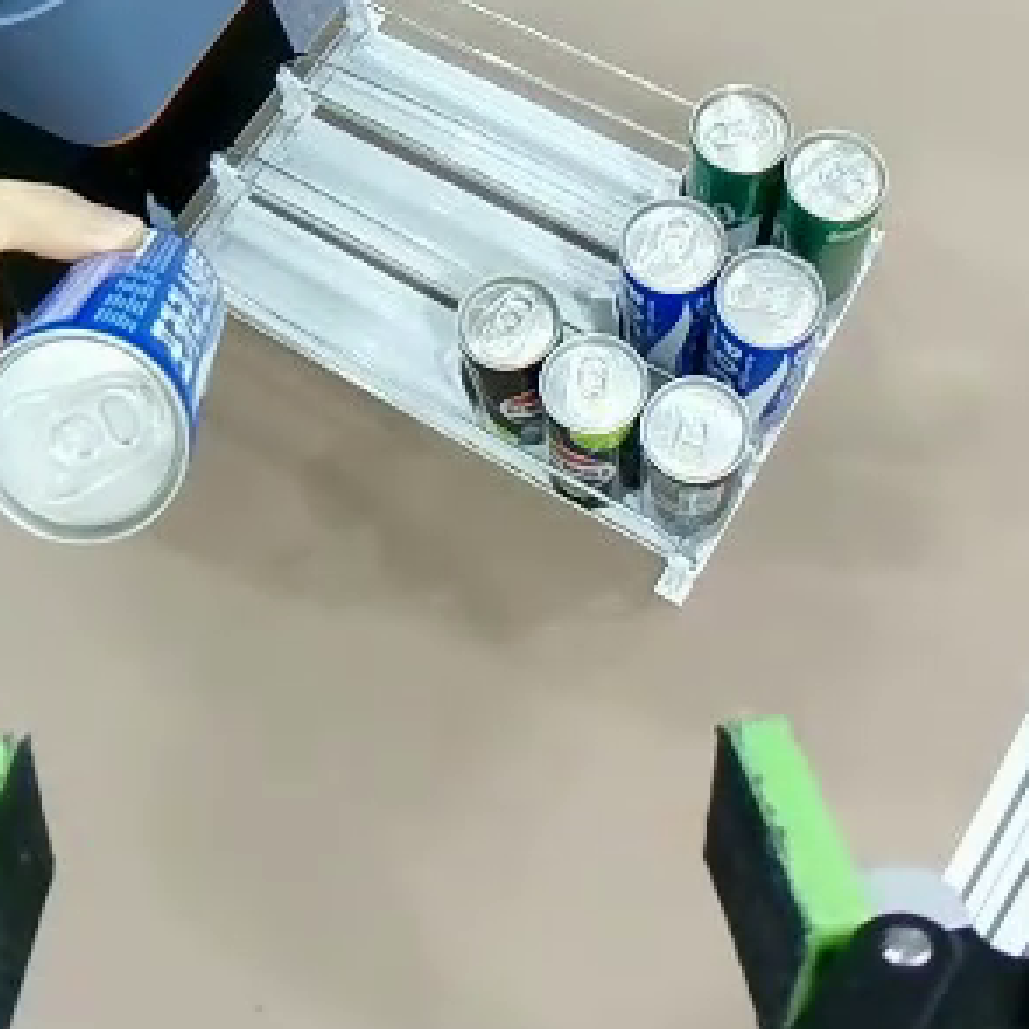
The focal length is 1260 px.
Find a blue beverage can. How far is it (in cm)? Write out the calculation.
Position in the image: (673, 243)
Opposite edges: (621, 270), (709, 293)
Size in the image = √((709 − 621)² + (293 − 270)²) = 91 px
Actual size ≈ 4.3 cm
Distance = focal length × actual size ÷ size in the image = 1260 × 4.3 ÷ 91 = 59.5 cm
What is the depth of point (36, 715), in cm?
69.8
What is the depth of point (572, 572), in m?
0.680
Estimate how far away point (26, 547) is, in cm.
73.8
